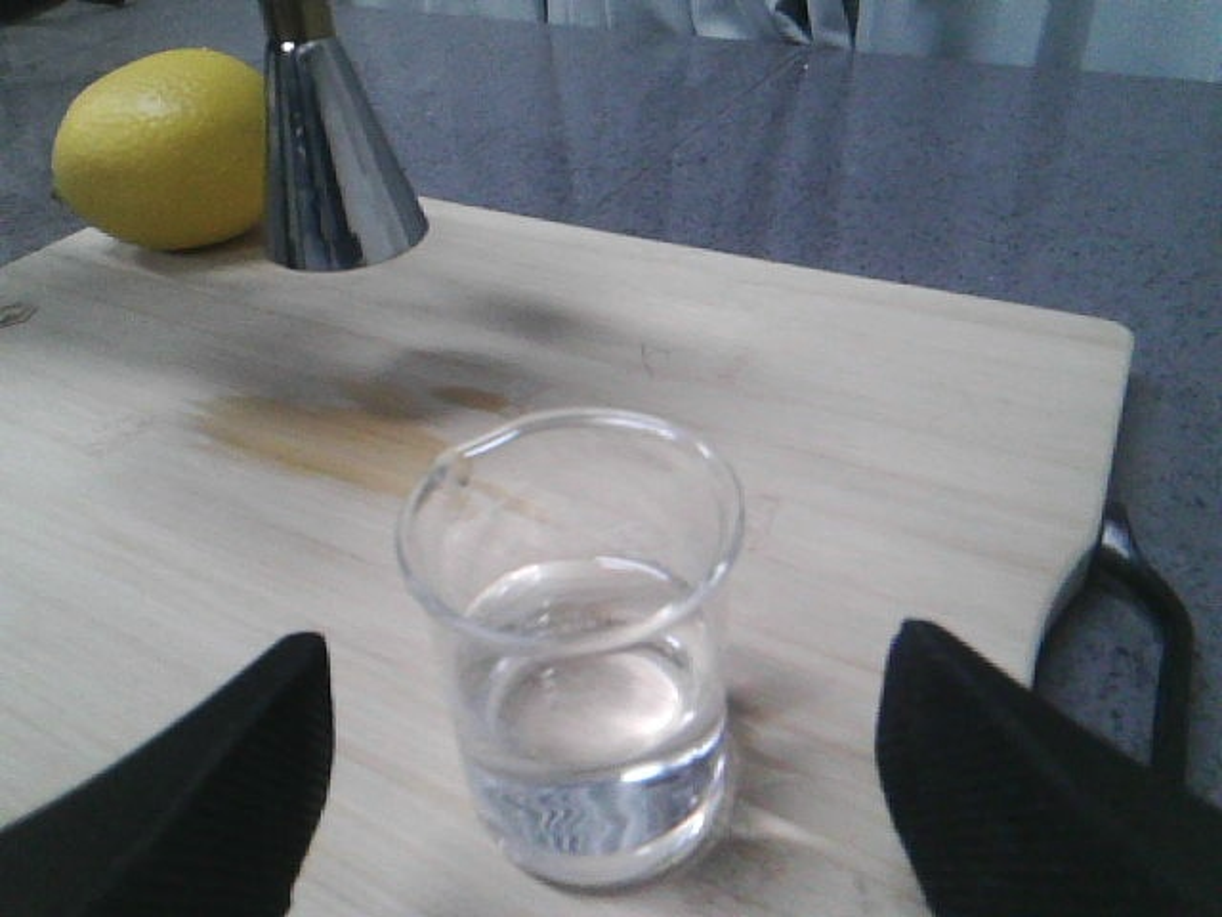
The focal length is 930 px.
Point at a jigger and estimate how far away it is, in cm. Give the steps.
Pixel: (346, 211)
Edge pixels: (342, 48), (347, 268)
Size in the image = √((347 − 342)² + (268 − 48)²) = 220 px
Physical size ≈ 4.9 cm
Depth = focal length × physical size / size in the image = 930 × 4.9 / 220 = 20.7 cm
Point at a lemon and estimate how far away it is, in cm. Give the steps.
Pixel: (159, 142)
Edge pixels: (158, 54), (158, 247)
Size in the image = 247 − 54 = 193 px
Physical size ≈ 6.4 cm
Depth = focal length × physical size / size in the image = 930 × 6.4 / 193 = 30.8 cm
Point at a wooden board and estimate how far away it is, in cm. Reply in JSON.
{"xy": [222, 419], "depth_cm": 26.2}
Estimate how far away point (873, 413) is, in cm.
24.9
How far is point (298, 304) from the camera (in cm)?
31.5
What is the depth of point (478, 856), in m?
0.154
